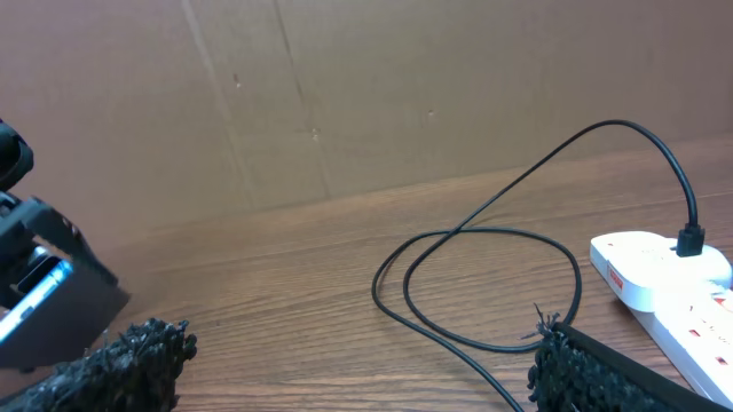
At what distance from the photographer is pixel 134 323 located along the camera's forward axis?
458 mm

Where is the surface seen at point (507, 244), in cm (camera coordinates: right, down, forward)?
(16.4, 4.6, 42.1)

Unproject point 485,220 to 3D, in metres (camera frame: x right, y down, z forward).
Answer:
(0.157, 0.021, 0.478)

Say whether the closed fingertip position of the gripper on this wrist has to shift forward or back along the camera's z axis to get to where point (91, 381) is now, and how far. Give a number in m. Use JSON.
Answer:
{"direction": "back", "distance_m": 0.031}

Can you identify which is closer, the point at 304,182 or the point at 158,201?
the point at 304,182

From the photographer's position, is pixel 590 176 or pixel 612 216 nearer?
pixel 612 216

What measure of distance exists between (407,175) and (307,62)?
0.242 meters

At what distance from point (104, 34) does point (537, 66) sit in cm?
67.4

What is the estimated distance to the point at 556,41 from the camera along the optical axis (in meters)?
0.521

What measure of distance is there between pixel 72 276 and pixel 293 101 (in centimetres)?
40.4

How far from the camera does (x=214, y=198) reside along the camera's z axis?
2.283ft

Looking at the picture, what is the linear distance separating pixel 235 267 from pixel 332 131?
10.38 inches

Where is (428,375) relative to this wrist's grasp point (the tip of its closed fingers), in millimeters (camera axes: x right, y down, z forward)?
(52, 102, 199)

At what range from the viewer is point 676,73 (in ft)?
1.706

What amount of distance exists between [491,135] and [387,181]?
184 mm

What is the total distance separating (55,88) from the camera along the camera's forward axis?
2.094 feet

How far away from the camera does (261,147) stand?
2.108 ft

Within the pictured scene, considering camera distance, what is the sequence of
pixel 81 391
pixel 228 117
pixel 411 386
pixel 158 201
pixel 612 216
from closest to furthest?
pixel 81 391
pixel 411 386
pixel 612 216
pixel 228 117
pixel 158 201

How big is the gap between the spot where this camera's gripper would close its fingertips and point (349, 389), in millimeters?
235

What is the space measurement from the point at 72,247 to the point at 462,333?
333 mm

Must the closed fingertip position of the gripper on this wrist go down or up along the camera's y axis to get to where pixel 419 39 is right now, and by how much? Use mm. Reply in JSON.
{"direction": "up", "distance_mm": 276}

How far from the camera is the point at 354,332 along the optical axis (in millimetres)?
356

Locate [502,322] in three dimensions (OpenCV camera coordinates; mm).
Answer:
(122, 103, 324)

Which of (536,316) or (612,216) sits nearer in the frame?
(536,316)

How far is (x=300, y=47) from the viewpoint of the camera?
56.5 centimetres

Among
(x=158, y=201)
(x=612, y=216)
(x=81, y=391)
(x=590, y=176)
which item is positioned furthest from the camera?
(x=158, y=201)

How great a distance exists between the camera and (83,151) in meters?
0.686
